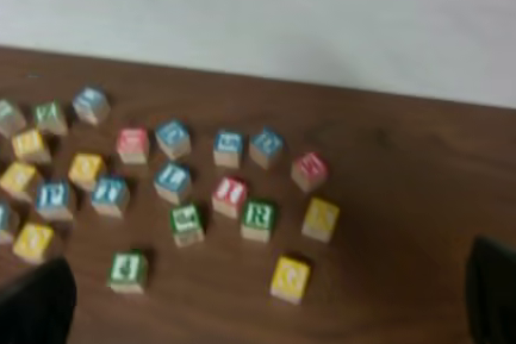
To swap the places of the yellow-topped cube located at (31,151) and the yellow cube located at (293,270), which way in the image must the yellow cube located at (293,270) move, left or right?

left

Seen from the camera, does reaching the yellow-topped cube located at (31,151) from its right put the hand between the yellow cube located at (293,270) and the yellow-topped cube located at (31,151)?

yes

